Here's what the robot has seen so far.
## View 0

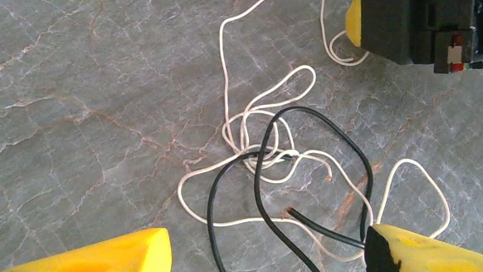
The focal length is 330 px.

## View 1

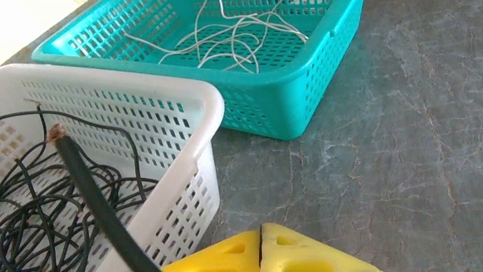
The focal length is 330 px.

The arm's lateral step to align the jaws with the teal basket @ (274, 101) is 0.6 cm to the right.
